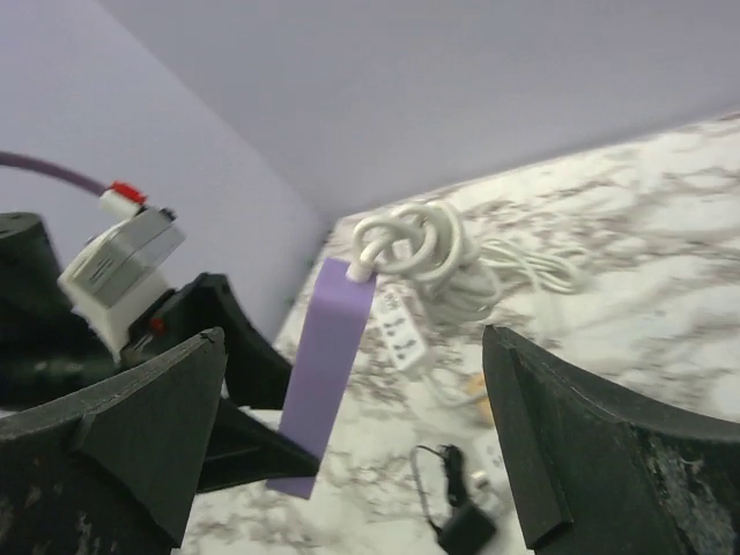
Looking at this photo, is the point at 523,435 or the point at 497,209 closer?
the point at 523,435

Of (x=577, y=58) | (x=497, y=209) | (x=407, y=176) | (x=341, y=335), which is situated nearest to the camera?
(x=341, y=335)

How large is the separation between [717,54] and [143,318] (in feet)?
2.135

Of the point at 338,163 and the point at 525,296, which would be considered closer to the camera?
the point at 525,296

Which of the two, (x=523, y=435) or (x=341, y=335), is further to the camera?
(x=341, y=335)

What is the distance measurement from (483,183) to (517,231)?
0.158 metres

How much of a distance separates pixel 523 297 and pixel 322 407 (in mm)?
395

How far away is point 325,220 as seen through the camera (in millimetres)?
1082

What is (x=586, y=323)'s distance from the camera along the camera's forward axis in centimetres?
50.0

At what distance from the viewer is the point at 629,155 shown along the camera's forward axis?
611mm

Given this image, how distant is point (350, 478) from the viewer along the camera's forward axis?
57.0 centimetres

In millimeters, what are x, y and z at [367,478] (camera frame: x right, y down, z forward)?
(-8, 243, 555)

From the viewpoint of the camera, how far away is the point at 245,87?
819mm

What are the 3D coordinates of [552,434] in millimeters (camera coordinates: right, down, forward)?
(39, 33, 98)

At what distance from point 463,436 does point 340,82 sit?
1.870 feet

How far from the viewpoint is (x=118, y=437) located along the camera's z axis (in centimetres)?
8.6

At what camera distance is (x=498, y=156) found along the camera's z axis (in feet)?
2.462

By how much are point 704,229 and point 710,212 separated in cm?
2.5

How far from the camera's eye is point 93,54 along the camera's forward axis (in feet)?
2.457

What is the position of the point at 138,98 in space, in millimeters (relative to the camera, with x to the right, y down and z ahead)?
(-417, -323, 795)

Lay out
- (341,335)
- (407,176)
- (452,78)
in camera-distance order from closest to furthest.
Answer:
(341,335) → (452,78) → (407,176)

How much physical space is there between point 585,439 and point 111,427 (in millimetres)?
88

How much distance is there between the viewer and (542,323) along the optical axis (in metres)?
0.535
